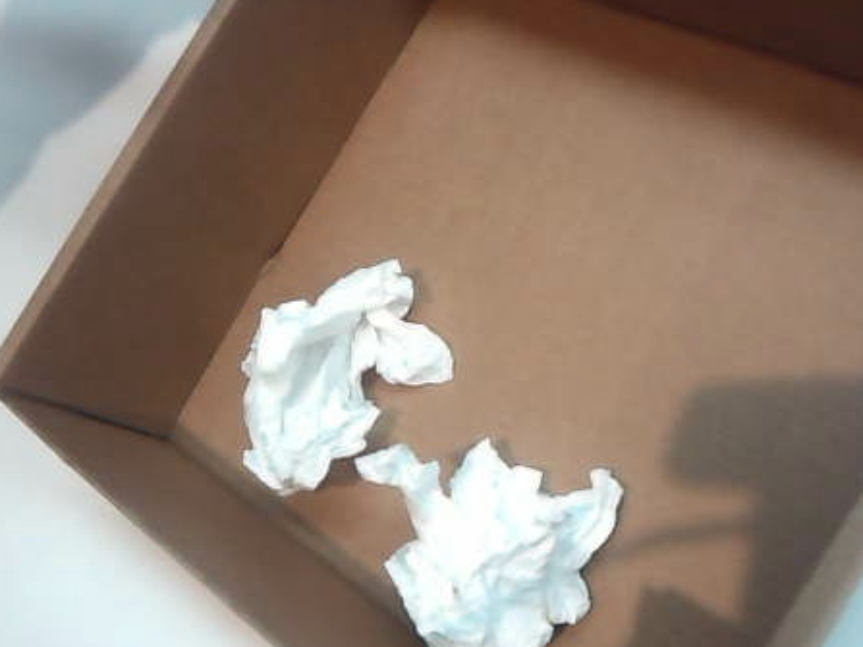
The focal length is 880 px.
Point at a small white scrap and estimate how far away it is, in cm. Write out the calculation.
Position in the image: (487, 580)
Endpoints: (391, 576), (616, 508)
Span in the image = √((616 - 391)² + (576 - 508)²) = 235 px
Physical span ≈ 5.7 cm
Distance = focal length × physical span / span in the image = 880 × 5.7 / 235 = 21.3 cm
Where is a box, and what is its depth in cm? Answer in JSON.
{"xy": [728, 219], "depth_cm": 22.9}
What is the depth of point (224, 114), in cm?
24.4
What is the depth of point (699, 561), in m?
0.212
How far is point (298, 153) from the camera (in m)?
0.270
